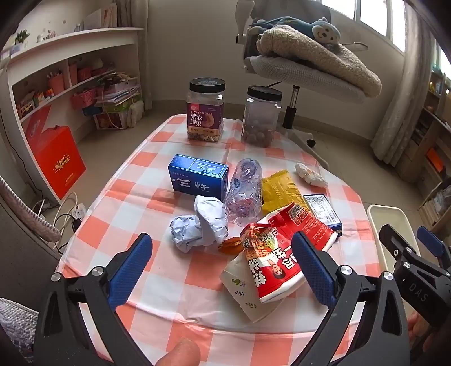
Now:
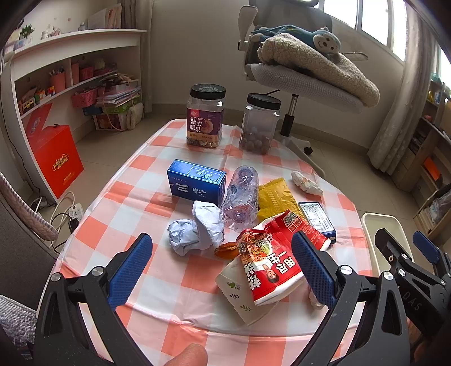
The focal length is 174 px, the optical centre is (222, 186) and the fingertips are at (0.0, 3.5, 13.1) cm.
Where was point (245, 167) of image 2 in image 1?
[248, 160]
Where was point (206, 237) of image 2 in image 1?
[209, 232]
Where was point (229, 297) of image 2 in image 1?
[234, 294]
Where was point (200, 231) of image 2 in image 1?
[203, 226]
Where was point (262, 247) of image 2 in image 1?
[267, 241]
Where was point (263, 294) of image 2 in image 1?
[269, 290]
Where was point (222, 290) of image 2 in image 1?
[227, 287]
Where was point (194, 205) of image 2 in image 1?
[196, 200]
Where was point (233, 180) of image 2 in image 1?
[235, 173]
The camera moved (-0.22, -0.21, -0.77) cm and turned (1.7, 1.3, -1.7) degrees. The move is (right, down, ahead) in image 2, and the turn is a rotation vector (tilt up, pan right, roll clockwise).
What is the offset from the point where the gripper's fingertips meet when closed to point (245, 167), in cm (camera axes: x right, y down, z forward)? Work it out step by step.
Match in image 1: (248, 160)
Lens distortion: small
Corrected for the turn = (248, 160) rotated by (-1.7, -1.3, 1.7) degrees = (245, 166)
Disparity in y = 166 - 167 = -1 px, too small to triangulate
Depth by eye ~ 35.7 cm
Right of the camera ~ 4.9 cm
Down from the camera ~ -3.8 cm
Offset = (right, down, depth) - fingertips = (4.9, -3.8, 35.7) - (0.0, 3.5, 13.1) = (4.9, -7.3, 22.6) cm
Is that point where the fingertips would close? no
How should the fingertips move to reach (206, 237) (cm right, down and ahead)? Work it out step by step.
Match in image 1: (209, 232)
Lens distortion: small
Corrected for the turn = (209, 232) rotated by (-1.7, -1.3, 1.7) degrees = (203, 237)
Disparity in x = 203 - 206 = -3 px, too small to triangulate
Depth by eye ~ 23.5 cm
Right of the camera ~ -2.2 cm
Down from the camera ~ 7.1 cm
Offset = (right, down, depth) - fingertips = (-2.2, 7.1, 23.5) - (0.0, 3.5, 13.1) = (-2.2, 3.6, 10.4) cm
Is that point where the fingertips would close? no
